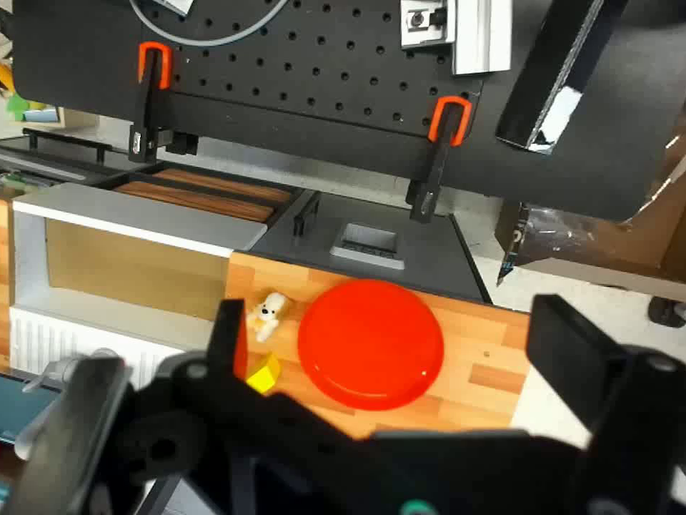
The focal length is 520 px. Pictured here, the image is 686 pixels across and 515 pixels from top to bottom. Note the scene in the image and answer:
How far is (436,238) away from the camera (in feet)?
3.079

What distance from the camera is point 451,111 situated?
47.2cm

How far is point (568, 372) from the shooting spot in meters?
0.144

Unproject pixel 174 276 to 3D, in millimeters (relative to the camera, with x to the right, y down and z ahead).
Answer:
(-262, 30, 799)

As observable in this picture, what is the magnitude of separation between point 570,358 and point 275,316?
0.531 metres

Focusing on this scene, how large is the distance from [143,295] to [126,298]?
31mm

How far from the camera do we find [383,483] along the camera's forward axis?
0.243 ft

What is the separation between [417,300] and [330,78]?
0.954ft

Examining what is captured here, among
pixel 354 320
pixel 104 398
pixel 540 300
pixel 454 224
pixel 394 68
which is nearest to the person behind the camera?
pixel 104 398

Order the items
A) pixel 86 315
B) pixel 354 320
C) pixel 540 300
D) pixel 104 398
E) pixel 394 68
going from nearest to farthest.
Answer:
pixel 104 398
pixel 540 300
pixel 394 68
pixel 354 320
pixel 86 315

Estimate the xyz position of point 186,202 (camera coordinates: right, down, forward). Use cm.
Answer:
(-26.5, -9.3, 87.2)

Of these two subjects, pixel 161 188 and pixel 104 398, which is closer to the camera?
pixel 104 398

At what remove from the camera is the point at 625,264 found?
44.59 inches

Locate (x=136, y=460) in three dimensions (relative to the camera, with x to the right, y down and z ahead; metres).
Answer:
(-0.044, 0.043, 0.108)

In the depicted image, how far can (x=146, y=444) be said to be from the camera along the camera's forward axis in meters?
0.107

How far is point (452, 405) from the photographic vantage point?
0.700 m

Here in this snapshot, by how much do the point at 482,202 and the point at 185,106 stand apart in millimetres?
795

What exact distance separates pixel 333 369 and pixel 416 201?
0.295m

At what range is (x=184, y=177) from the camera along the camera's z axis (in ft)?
3.466

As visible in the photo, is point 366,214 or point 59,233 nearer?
point 59,233

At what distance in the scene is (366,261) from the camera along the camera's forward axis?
737 mm
